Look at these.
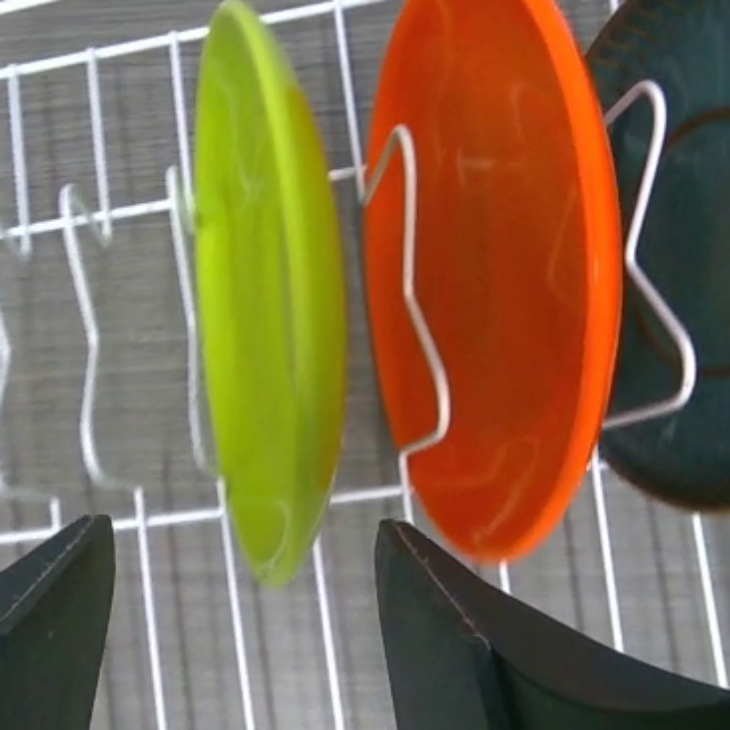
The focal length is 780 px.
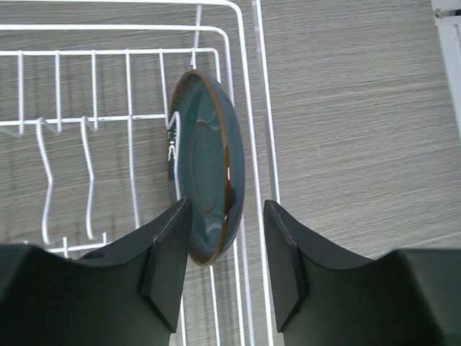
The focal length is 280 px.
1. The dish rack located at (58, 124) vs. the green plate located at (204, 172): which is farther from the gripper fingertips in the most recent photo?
The dish rack.
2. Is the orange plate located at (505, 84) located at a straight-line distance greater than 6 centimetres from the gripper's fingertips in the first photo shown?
Yes.
